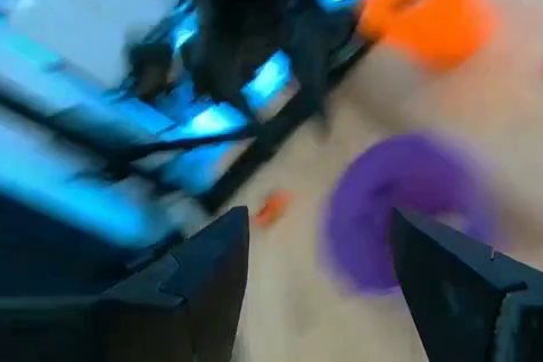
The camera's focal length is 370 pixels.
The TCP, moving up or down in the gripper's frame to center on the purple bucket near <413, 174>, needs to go 8.3 centimeters down.
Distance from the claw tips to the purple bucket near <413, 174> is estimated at 26.7 centimeters.
